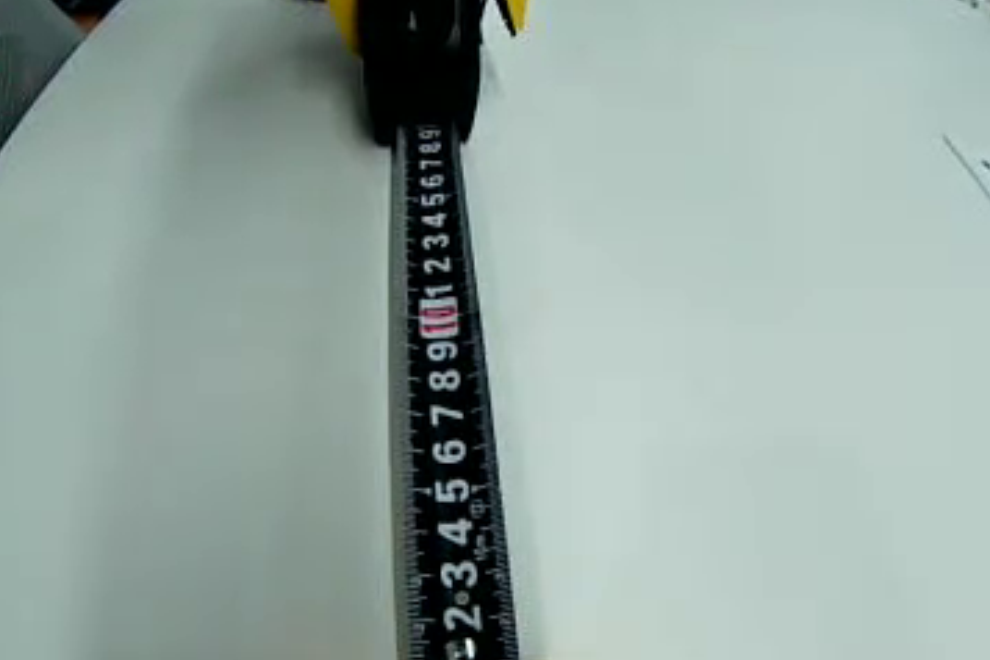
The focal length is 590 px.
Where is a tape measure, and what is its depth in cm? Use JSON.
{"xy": [458, 625], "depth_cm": 11.8}
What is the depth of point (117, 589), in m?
0.14
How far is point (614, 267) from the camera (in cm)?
18.7
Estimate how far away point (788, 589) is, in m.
0.14
